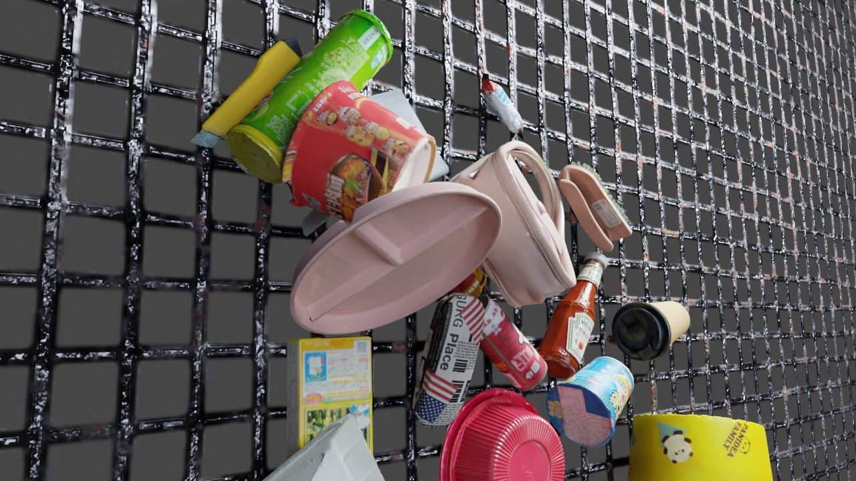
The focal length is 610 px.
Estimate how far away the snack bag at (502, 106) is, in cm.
85.0
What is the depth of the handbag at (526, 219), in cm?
81.0
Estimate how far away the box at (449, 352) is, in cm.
72.2
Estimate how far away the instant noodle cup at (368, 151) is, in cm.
61.7
